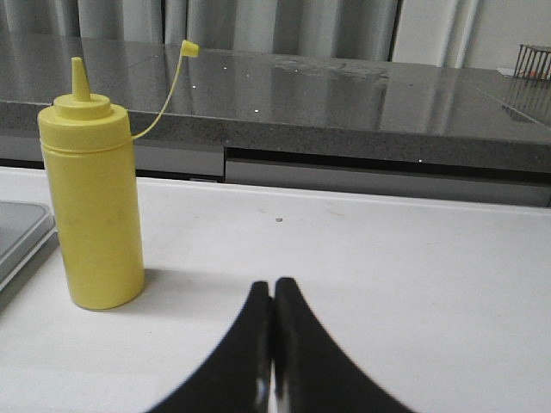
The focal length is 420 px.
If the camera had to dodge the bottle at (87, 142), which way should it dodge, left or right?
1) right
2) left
1) right
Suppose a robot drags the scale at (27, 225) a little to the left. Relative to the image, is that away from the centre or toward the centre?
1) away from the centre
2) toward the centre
1) away from the centre
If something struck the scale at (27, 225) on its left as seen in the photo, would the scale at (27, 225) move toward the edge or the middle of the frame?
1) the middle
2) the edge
1) the middle
